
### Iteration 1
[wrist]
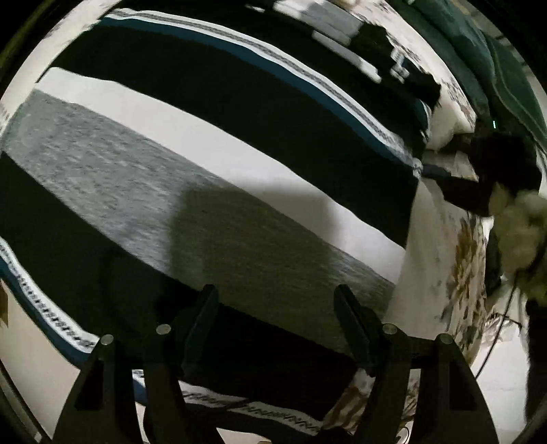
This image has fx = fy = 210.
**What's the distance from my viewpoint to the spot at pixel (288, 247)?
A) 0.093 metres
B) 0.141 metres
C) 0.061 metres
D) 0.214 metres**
B

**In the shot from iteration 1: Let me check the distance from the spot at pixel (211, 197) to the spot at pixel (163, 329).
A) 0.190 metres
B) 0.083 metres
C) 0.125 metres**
B

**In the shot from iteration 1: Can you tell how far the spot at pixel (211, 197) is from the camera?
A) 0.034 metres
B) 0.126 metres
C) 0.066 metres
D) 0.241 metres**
B


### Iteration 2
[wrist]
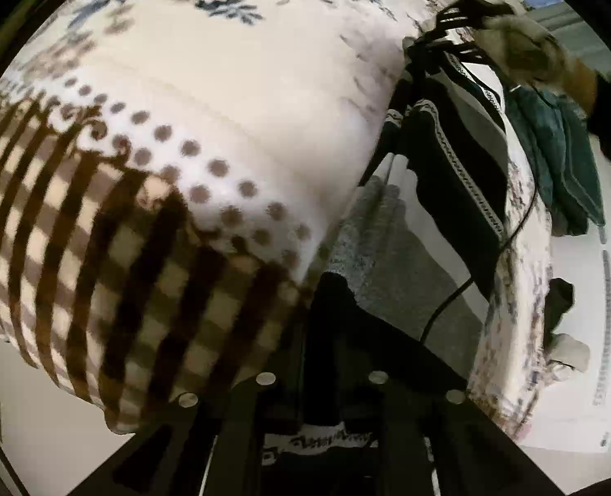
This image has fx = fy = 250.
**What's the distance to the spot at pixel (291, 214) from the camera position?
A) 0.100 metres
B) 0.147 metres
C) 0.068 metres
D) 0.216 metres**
B

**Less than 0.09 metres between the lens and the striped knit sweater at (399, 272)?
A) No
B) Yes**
A

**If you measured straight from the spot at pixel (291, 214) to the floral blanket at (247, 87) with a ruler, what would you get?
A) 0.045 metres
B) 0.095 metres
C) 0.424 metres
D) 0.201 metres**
B

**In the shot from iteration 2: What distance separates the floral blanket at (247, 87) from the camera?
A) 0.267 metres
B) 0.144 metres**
B

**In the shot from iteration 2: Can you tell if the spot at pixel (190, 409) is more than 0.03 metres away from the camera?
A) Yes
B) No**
A


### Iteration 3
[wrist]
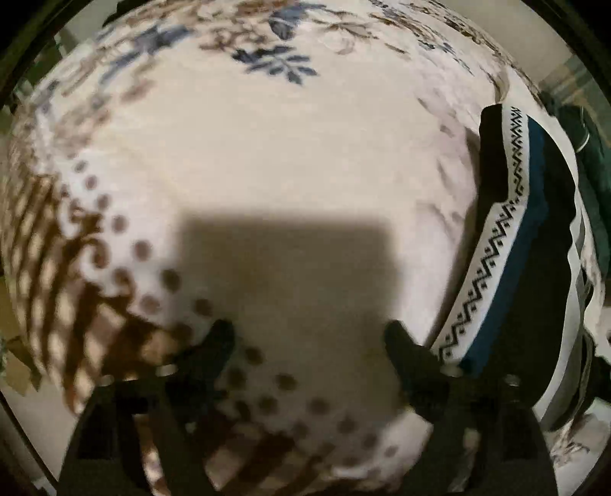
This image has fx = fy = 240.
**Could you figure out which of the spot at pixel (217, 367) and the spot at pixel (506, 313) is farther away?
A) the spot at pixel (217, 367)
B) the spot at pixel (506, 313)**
B

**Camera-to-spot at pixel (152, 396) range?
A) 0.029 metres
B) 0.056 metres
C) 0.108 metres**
B

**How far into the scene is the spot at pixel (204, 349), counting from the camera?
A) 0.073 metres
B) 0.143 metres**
A

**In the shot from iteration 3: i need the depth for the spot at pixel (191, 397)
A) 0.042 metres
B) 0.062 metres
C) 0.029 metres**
B

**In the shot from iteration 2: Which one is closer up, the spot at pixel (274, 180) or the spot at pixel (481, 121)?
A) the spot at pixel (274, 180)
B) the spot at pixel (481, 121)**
A


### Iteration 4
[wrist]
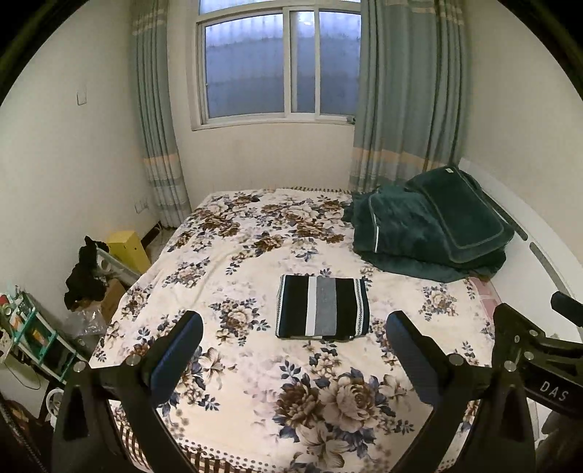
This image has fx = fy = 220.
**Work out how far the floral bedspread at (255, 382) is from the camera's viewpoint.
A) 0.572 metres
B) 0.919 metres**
A

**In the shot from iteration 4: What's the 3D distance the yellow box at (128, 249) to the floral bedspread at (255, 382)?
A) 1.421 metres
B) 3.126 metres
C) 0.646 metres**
A

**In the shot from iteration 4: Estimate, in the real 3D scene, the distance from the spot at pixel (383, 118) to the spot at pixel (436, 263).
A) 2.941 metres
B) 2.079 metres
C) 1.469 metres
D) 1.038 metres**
D

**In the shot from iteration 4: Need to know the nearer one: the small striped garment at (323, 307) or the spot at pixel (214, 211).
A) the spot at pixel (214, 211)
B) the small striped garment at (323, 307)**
B

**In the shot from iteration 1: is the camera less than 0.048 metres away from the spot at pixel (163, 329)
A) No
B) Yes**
A

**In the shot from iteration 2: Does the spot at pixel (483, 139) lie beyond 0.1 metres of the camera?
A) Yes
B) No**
A

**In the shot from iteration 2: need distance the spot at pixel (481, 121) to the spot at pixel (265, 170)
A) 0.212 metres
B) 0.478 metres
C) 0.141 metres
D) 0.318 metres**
D

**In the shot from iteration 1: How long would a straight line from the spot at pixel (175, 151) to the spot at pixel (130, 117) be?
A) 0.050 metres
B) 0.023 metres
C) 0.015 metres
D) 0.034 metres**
A

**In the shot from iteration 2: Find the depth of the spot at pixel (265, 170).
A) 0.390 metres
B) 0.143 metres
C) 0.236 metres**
B

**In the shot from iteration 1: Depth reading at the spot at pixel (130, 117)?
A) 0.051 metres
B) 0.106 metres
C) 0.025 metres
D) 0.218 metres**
B

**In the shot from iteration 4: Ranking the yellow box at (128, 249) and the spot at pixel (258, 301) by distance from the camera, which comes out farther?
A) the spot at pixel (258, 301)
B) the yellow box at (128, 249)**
B

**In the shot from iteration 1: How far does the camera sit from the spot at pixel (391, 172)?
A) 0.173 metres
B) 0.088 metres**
A

